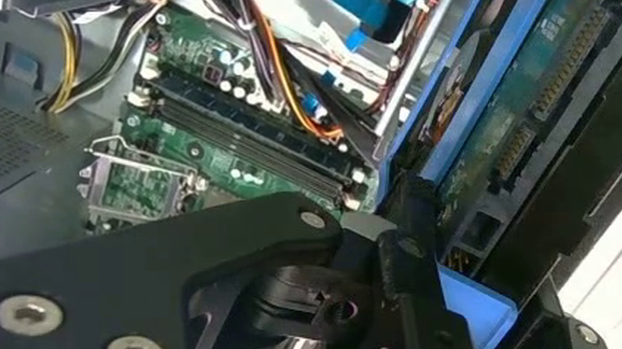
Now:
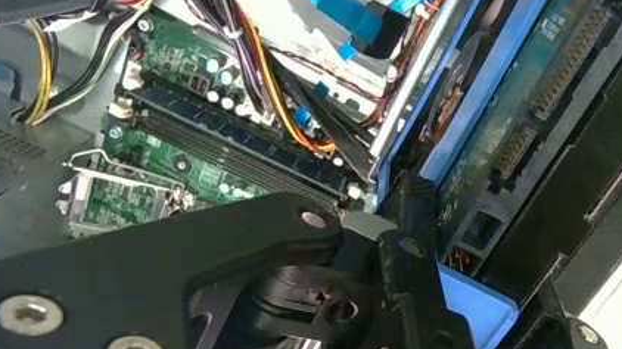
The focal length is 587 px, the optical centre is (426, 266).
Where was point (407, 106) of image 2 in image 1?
[407, 95]
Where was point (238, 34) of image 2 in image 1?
[251, 26]
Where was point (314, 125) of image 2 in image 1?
[321, 112]
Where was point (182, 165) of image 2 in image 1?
[195, 152]
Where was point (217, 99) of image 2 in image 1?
[229, 88]
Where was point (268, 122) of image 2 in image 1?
[278, 110]
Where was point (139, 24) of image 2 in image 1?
[157, 18]
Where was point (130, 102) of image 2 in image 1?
[147, 91]
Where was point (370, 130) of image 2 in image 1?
[374, 116]
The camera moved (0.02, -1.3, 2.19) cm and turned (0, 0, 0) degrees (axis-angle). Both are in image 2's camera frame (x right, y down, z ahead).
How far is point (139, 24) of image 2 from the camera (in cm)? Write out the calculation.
Same point in image 1: (157, 18)
Lens distortion: small
Without the rotation = (157, 18) rotated by (0, 0, 0) degrees = (157, 18)
Parallax in x = 157 − 139 = 18 px
Pixels from centre = 157 − 426 = -269 px
Depth = (focal length × move right − pixels from centre × move ahead) ÷ parallax = (587 × 0.02 − (-269) × 2.19) ÷ 18 = (11.74 − (-589.11)) ÷ 18 = 600.85 ÷ 18 = 33.4 cm
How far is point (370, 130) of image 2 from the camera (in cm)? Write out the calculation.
Same point in image 1: (374, 116)
Lens distortion: small
Without the rotation = (374, 116) rotated by (0, 0, 0) degrees = (374, 116)
Parallax in y = 116 − 130 = -14 px
Pixels from centre = 116 − 266 = -150 px
Depth = (focal length × move down − pixels from centre × move ahead) ÷ parallax = (587 × (-1.3) − (-150) × 2.19) ÷ (-14) = (-763.1 − (-328.5)) ÷ (-14) = -434.6 ÷ (-14) = 31.0 cm
